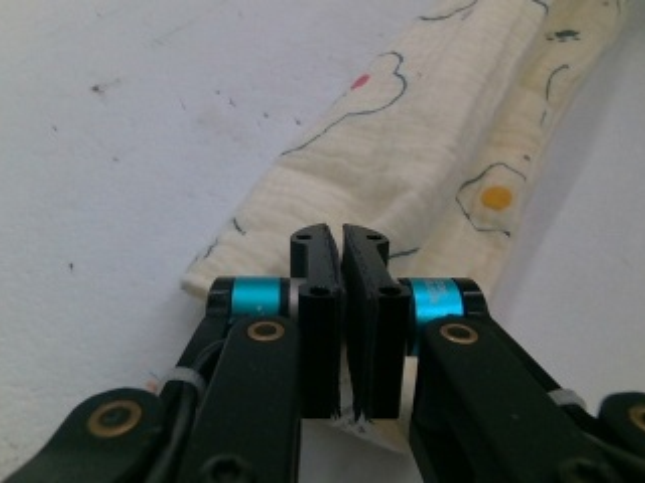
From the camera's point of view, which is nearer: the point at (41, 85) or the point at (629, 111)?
The point at (41, 85) is in front.
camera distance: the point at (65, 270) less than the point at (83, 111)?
Yes.
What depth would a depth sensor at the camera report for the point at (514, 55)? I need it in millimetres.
Roughly 189 mm from the viewpoint.
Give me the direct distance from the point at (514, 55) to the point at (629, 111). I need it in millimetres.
73 mm or so.
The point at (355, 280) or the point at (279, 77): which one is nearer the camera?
That's the point at (355, 280).
